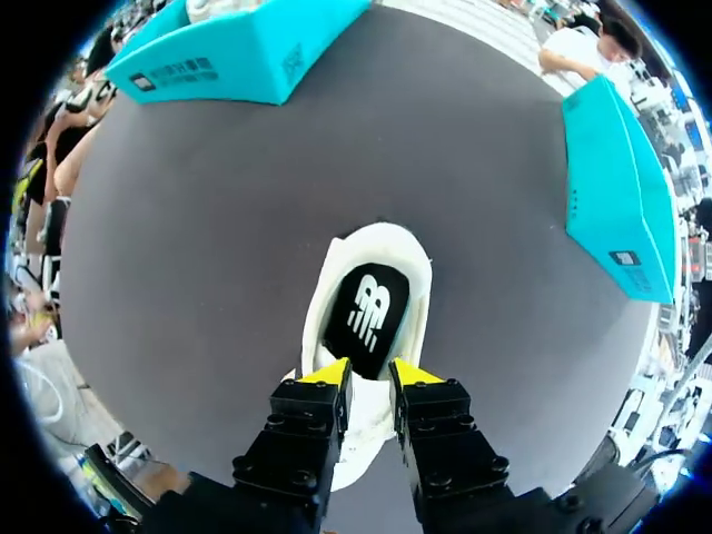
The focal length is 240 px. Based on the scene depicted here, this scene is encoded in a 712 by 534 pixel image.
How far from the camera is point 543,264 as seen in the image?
0.248m

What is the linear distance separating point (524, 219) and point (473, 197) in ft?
0.262

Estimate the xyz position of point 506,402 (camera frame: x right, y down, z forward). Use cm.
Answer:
(18.7, 17.8, 25.0)

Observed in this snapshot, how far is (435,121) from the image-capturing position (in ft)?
0.748

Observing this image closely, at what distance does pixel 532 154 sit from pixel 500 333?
0.253m

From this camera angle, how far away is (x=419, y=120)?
0.226m

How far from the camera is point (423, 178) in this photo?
229mm

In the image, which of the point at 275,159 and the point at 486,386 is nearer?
the point at 275,159

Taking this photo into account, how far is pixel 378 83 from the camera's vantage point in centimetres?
21.9

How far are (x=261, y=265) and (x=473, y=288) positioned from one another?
223mm

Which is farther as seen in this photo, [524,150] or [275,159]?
[524,150]

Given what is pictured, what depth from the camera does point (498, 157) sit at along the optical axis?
0.237 m

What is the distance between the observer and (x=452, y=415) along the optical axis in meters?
0.070

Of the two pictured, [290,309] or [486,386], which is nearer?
[290,309]

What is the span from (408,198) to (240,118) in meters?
0.227

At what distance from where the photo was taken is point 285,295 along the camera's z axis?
0.220 metres

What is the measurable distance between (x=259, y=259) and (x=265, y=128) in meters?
0.152

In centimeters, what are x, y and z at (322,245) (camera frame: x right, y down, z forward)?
(-4.8, -2.7, 22.1)

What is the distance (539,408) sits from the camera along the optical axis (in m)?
0.258

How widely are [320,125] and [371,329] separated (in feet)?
0.715

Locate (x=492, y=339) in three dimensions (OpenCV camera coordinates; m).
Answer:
(0.142, 0.078, 0.243)
